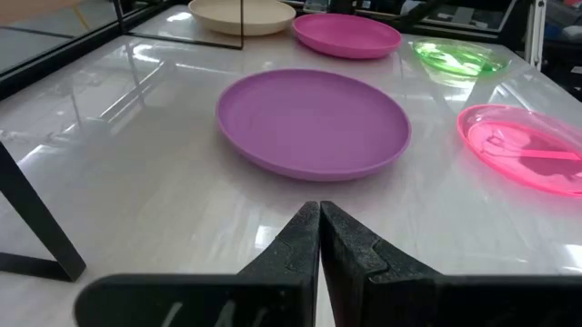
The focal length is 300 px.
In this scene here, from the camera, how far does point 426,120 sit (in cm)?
37.8

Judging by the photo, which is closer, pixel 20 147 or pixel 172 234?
pixel 172 234

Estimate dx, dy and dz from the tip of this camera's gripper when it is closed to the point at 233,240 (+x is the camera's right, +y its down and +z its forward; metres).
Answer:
(-0.055, 0.036, 0.111)

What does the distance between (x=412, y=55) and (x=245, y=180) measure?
1.456 ft

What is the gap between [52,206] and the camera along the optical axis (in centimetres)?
22.8

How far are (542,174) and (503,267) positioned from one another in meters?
0.15

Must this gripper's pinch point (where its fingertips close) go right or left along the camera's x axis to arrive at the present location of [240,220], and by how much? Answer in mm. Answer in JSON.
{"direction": "left", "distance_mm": 52}

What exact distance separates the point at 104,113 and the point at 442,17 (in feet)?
2.38

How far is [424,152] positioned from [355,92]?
0.378 ft

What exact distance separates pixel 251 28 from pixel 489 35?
0.53m

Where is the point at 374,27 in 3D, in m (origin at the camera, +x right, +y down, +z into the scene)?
(0.161, -0.278, 0.585)

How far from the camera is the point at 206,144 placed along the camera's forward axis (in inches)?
11.88

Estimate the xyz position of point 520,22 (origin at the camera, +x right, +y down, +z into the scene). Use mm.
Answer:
(469, -298, 600)

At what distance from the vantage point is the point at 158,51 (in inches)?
18.35

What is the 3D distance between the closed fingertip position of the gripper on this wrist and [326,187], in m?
0.16

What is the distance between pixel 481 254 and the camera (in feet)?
0.75

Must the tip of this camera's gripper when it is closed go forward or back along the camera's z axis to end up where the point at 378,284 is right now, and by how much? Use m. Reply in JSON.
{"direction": "back", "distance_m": 0.058}

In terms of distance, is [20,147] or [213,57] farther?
[213,57]

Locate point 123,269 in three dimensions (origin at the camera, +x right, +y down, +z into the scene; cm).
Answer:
(-11.4, 6.9, 19.5)

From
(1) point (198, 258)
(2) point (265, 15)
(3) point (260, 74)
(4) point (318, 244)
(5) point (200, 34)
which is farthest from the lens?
(2) point (265, 15)

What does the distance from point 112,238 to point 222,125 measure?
0.13 m

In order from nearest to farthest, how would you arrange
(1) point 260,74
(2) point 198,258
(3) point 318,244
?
(3) point 318,244 → (2) point 198,258 → (1) point 260,74

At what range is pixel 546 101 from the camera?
0.45 metres

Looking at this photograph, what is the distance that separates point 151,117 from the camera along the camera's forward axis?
32.9cm

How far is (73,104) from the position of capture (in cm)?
33.7

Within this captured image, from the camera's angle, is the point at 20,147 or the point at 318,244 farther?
the point at 20,147

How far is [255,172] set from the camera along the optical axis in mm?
278
